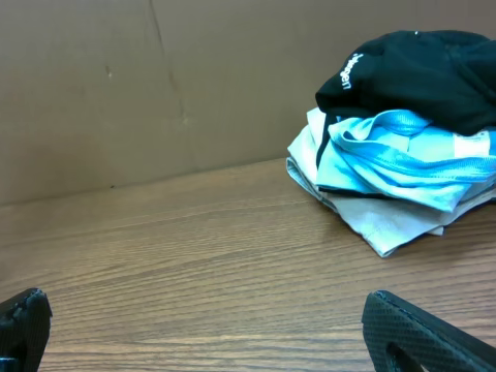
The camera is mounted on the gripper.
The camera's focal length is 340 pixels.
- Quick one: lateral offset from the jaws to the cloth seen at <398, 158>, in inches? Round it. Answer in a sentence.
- The horizontal offset in the image from the tool tip to the cloth seen at <398, 158> is 7 in to the right.
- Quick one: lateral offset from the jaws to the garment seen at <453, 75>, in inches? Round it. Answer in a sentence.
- The horizontal offset in the image from the tool tip to the garment seen at <453, 75> is 9 in to the right.
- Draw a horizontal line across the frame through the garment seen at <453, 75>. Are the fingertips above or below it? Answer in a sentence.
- The fingertips appear below the garment seen at <453, 75> in the frame.
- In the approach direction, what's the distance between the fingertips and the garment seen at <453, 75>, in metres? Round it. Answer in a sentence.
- The fingertips would draw level with the garment seen at <453, 75> after a forward move of 0.25 m.
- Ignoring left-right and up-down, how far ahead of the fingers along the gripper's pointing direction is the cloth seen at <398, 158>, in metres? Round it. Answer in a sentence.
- The fingertips would draw level with the cloth seen at <398, 158> after a forward move of 0.23 m.
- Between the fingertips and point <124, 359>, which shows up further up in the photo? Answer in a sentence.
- The fingertips are further up in the photo.
